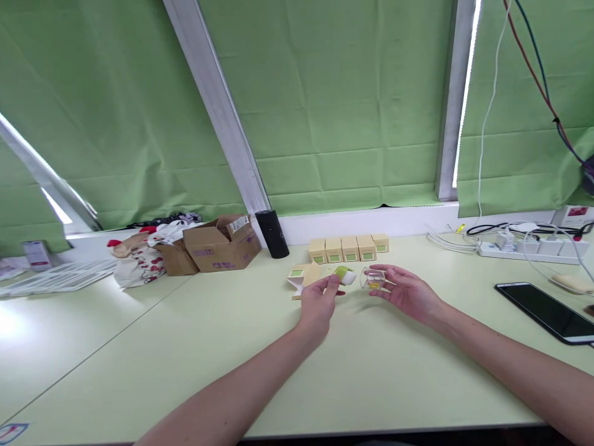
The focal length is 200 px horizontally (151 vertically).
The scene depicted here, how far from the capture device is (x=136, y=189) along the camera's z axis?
972 millimetres

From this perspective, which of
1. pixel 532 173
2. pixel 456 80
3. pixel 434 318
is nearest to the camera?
pixel 434 318

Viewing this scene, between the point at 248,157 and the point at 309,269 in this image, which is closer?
the point at 309,269

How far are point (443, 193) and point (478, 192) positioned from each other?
12.0 cm

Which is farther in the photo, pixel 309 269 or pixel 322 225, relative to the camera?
pixel 322 225

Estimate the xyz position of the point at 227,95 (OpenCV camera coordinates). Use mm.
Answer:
(-210, -529, 677)

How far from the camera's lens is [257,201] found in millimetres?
836

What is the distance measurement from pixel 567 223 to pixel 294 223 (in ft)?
3.465

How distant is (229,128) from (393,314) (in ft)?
2.795

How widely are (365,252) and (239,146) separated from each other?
0.640 meters

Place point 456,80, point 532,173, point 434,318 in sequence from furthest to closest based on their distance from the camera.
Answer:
point 532,173, point 456,80, point 434,318

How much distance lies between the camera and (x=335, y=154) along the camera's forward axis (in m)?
0.727

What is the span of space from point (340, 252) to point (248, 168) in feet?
1.705

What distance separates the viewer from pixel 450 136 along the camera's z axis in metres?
0.581

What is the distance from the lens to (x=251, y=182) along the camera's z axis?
0.799m

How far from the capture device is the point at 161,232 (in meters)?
0.776

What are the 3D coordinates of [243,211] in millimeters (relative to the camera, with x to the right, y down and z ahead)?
(-217, -66, 901)

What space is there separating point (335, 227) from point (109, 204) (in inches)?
38.90

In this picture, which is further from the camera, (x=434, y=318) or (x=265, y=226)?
(x=265, y=226)

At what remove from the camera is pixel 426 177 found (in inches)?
27.80

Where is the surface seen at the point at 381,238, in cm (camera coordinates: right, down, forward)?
(27.8, 7.0, 61.4)

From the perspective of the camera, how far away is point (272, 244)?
2.361 feet

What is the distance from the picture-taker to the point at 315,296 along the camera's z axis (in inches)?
14.28
